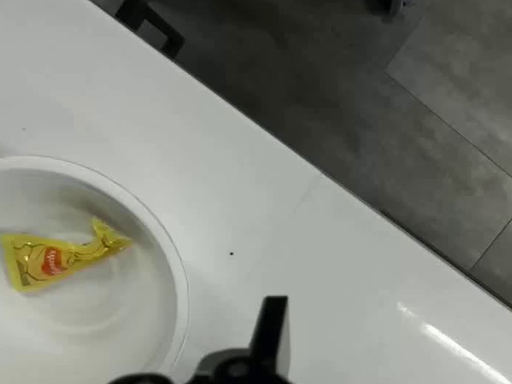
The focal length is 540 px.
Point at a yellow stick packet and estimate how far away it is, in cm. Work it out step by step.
Position in the image: (43, 260)
Edge pixels: (5, 264), (131, 242)
Apparent span = √((131 - 5)² + (264 - 242)²) = 128 px
Real span ≈ 7.5 cm
Depth = focal length × real span / apparent span = 540 × 7.5 / 128 = 31.6 cm
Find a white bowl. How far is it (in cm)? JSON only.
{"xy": [14, 353], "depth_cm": 32.5}
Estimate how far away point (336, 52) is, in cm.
114.5
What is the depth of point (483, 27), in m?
1.163
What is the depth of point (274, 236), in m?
0.346
